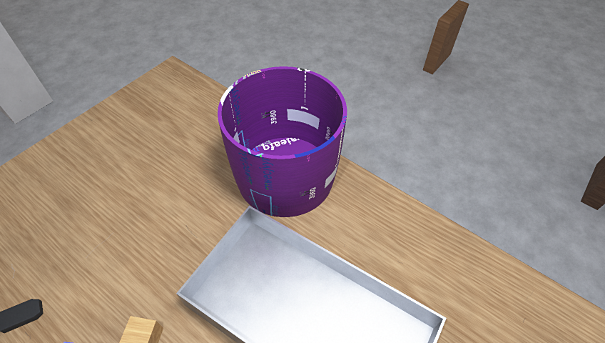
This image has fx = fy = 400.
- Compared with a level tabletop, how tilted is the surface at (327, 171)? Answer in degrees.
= 88
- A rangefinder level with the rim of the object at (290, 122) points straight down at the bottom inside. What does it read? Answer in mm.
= 112
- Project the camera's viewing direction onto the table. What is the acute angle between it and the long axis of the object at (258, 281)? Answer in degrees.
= 58
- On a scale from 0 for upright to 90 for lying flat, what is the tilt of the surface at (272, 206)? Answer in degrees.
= 5
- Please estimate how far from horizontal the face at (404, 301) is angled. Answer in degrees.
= 89
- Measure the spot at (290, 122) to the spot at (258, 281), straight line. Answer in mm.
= 207
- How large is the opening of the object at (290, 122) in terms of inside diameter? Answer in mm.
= 126
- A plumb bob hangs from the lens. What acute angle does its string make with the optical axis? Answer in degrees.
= 36
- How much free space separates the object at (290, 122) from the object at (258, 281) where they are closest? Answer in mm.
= 12
